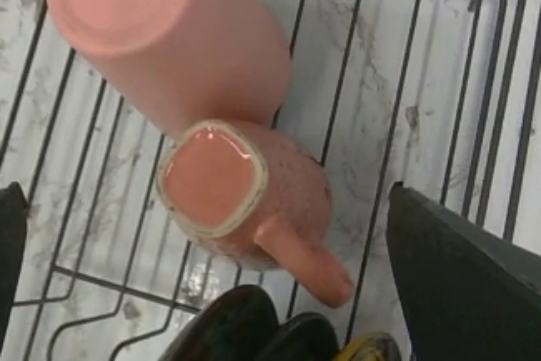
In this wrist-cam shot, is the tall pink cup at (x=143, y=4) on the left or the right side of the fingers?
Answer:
Left.
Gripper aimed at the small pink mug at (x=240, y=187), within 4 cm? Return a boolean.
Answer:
False
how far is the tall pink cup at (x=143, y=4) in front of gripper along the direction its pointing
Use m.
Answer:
About 0.101 m.
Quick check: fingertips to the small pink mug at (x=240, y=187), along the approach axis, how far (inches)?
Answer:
About 2.4 in.
